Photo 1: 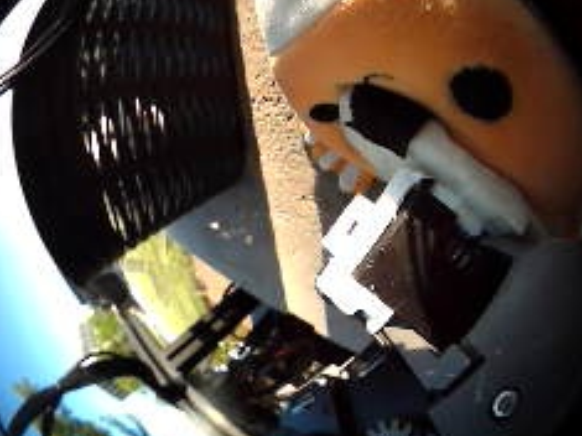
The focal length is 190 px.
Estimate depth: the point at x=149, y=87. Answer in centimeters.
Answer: about 6.7 cm
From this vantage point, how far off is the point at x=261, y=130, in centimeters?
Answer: about 13.2 cm
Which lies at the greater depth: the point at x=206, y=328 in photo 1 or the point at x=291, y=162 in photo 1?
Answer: the point at x=206, y=328 in photo 1
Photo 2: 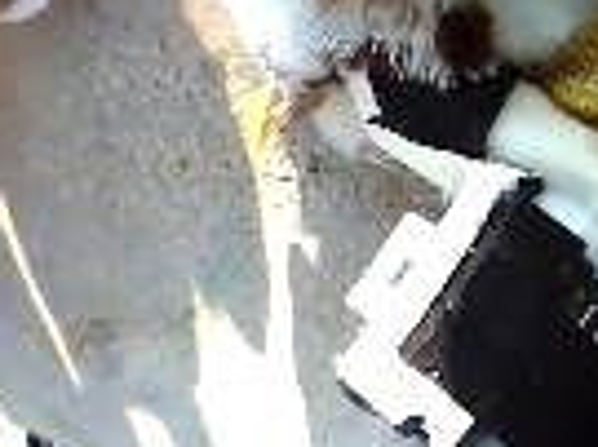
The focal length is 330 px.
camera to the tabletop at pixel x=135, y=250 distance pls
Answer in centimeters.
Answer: about 12.6 cm
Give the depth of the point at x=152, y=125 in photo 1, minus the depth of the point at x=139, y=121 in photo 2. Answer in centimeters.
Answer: -3.8 cm
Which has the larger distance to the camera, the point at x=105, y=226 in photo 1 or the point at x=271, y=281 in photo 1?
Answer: the point at x=271, y=281 in photo 1
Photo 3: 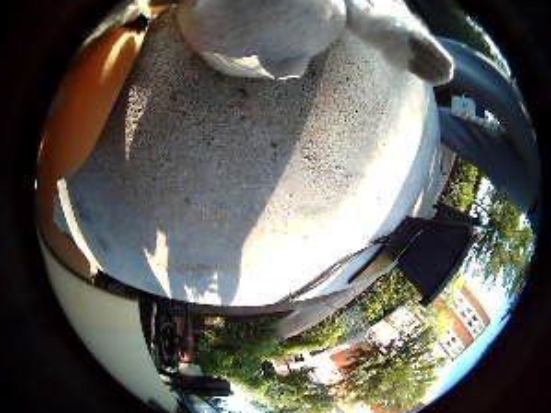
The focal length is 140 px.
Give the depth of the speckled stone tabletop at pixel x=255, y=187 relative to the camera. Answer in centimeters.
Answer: about 10.6 cm
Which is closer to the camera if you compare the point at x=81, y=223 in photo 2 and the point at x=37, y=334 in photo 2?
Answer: the point at x=81, y=223 in photo 2
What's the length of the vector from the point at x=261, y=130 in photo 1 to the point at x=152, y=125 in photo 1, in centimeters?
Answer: about 7.6 cm
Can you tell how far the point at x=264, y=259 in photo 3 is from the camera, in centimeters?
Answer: about 16.1 cm
